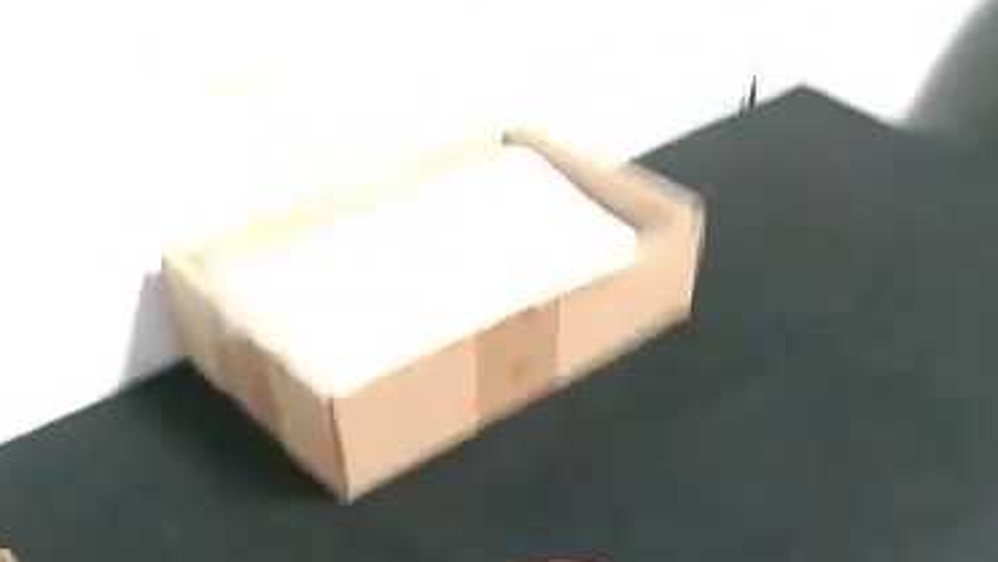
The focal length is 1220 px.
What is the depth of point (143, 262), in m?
0.450
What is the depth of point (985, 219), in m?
0.635
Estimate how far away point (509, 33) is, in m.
0.538
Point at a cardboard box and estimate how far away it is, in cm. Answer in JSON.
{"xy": [364, 436], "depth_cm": 42.2}
